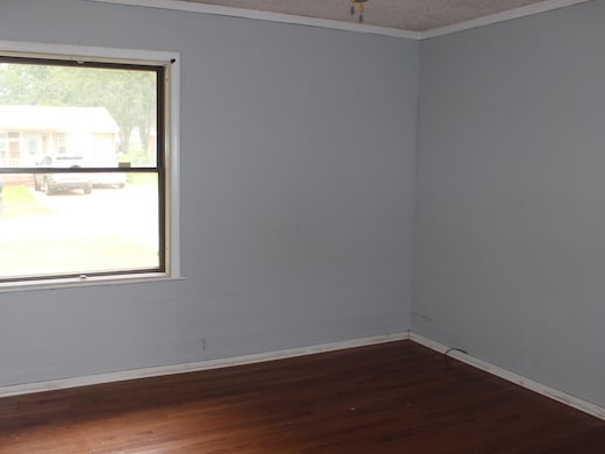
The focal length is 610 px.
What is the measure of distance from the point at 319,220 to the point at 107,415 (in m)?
2.08

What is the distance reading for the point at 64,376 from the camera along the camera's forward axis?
13.1 ft

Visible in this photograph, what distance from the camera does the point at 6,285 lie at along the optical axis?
381 centimetres

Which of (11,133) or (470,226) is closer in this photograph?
(11,133)

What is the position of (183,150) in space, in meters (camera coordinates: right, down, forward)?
(-0.83, -0.53, 4.19)

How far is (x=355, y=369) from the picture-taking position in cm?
448

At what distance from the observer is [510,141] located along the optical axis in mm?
4276

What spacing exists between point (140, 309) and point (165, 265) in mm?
344

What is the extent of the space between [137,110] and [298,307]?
1.90m

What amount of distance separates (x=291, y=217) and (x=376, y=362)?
128cm

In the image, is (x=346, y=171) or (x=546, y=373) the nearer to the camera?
(x=546, y=373)

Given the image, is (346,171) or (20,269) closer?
(20,269)

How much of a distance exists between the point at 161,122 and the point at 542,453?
10.2 ft

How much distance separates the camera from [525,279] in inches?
165

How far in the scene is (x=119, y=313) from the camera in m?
4.13

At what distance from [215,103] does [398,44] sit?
166 centimetres

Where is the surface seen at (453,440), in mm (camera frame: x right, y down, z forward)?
(837, 1187, 3392)

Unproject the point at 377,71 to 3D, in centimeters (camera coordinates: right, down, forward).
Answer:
(60, -125, 486)

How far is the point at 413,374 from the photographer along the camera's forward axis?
173 inches

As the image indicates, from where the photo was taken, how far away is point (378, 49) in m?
4.86

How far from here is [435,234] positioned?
16.3ft
